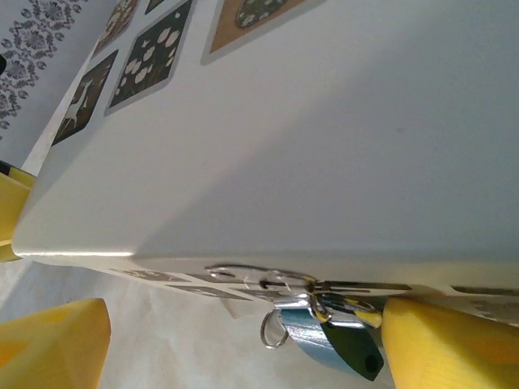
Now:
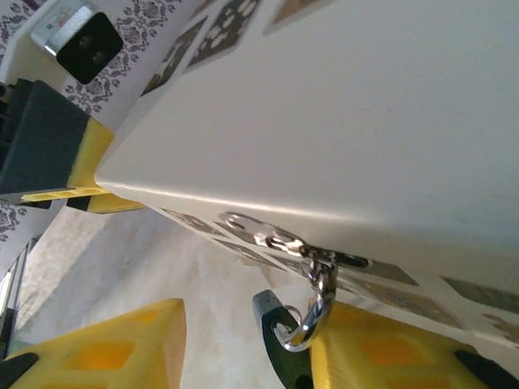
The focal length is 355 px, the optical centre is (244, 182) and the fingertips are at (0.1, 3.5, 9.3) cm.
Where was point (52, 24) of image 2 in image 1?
out of view
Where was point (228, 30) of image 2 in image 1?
[152, 62]
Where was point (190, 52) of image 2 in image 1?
[107, 91]
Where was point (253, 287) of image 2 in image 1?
[214, 320]
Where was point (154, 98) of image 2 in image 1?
[74, 147]
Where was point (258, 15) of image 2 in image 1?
[187, 45]
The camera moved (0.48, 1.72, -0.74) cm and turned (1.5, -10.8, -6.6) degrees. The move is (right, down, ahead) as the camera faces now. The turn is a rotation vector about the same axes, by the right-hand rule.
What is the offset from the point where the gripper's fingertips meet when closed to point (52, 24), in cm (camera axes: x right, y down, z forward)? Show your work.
In image 1: out of view, so can't triangulate
Estimated depth ≈ 20.2 cm
Right of the camera ≈ -11.1 cm
Down from the camera ≈ -9.1 cm
From the fingertips = (right, down, depth) - fingertips = (-11.1, -9.1, 20.2) - (0.1, 3.5, 9.3) = (-11.2, -12.6, 10.9) cm
If I closed now, would that point be between the fingertips? no
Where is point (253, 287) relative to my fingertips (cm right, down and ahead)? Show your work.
In image 1: (214, 320)
Lens distortion: small
Without the rotation = (214, 320) rotated by (-1.5, 10.8, 6.6) degrees = (265, 330)
Disparity in y = 330 - 287 = 43 px
Pixels from centre = 330 - 182 = 148 px
Depth = (focal length · move down - pixels from centre · move ahead) / disparity = (355 · 1.72 - 148 · (-0.74)) / 43 = (610.6 - (-109.52)) / 43 = 720.12 / 43 = 16.7 cm
Right of the camera = (x - centre x) · depth / focal length = (253 - 244) · 16.7 / 355 = 0.4 cm
Down from the camera = (y - centre y) · depth / focal length = (287 - 182) · 16.7 / 355 = 4.9 cm
From the fingertips = (right, down, depth) - fingertips = (0.4, 4.9, 16.7) - (0.1, 3.5, 9.3) = (0.3, 1.4, 7.4) cm
If I closed now, would that point be between the fingertips? no
